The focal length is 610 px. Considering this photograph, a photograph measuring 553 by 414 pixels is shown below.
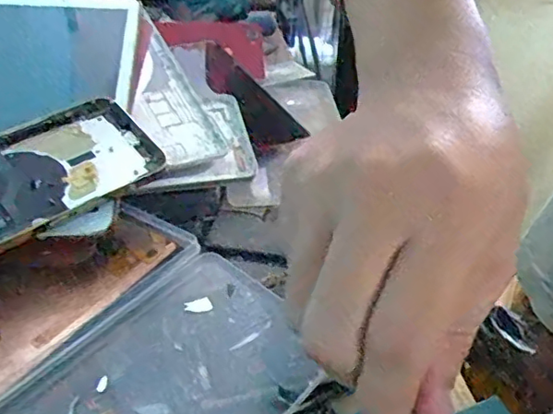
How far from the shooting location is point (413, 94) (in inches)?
9.18

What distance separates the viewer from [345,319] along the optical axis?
0.623 feet

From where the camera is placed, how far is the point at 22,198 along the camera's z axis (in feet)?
1.151

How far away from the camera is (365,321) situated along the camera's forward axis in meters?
0.186

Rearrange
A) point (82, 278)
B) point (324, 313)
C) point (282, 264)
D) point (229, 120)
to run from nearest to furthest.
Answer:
point (324, 313), point (82, 278), point (282, 264), point (229, 120)

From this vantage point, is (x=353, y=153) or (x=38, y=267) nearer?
(x=353, y=153)

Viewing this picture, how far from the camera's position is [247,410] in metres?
0.313

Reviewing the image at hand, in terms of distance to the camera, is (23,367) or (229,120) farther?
(229,120)

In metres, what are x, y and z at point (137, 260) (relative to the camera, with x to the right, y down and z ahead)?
(-0.080, 0.031, 0.354)

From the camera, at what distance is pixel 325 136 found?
0.225 meters

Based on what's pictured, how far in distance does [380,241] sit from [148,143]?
0.769 ft

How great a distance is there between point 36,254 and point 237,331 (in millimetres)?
117

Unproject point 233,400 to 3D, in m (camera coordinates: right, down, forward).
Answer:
(-0.022, 0.100, 0.314)

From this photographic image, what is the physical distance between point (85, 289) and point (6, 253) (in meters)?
0.044

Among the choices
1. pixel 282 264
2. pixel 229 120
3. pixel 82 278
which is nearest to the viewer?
pixel 82 278

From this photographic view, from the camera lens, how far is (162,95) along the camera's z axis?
19.03 inches

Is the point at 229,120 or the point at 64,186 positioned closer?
the point at 64,186

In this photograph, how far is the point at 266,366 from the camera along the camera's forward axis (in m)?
0.328

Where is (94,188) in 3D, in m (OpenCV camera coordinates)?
(-0.106, -0.011, 0.360)

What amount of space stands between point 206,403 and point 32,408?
0.270 ft

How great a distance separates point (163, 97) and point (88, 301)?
7.99 inches

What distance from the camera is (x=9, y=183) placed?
14.12 inches

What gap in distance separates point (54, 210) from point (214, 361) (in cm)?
12.1
